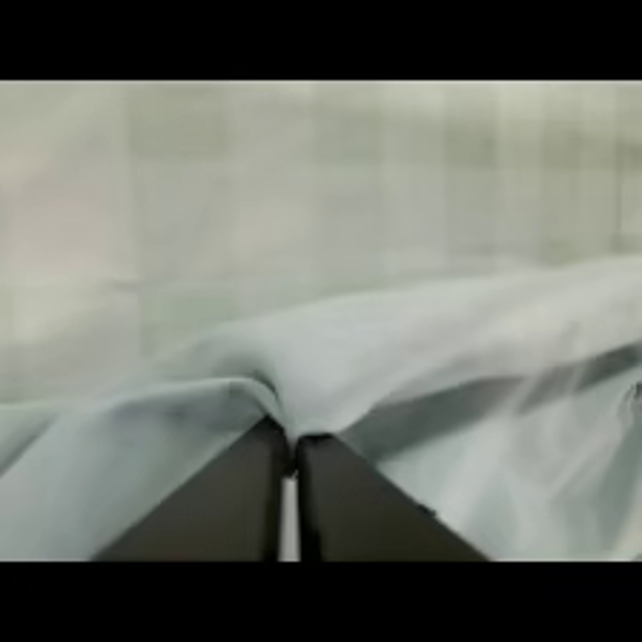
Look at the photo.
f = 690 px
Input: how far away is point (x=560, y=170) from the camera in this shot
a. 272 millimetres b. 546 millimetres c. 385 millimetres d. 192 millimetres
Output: c
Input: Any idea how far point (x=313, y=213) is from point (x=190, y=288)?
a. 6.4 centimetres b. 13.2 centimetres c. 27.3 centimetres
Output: a
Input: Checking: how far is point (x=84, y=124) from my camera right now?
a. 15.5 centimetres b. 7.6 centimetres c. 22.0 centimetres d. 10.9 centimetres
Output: c
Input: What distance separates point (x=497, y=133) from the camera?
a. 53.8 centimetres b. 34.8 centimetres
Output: b
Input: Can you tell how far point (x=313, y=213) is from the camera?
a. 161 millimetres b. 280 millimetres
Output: b
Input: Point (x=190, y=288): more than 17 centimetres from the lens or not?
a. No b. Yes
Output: b
